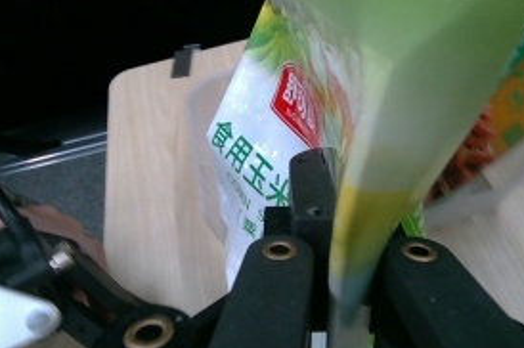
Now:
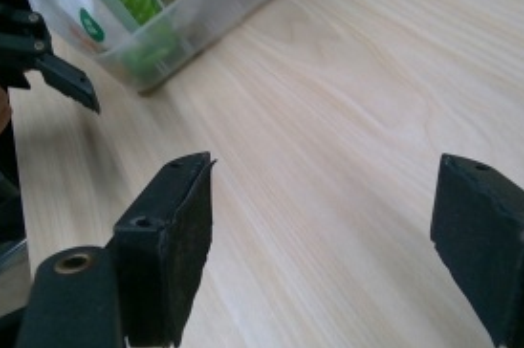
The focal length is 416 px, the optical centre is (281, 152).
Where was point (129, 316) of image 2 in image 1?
on the gripper
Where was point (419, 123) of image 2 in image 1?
out of view
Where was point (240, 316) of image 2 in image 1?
out of view
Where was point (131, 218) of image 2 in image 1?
on the gripper
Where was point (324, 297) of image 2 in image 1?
out of view
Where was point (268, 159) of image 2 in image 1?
out of view
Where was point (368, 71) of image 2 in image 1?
out of view
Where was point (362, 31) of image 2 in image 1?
out of view
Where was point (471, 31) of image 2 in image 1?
out of view
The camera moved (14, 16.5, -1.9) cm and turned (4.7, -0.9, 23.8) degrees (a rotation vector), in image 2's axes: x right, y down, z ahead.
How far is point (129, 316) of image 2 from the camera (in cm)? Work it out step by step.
Same point in image 1: it moves with the camera, so can't triangulate
Depth by eye ≈ 7.2 cm
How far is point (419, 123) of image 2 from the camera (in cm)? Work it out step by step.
Same point in image 1: out of view, so can't triangulate
Depth by eye ≈ 22.0 cm
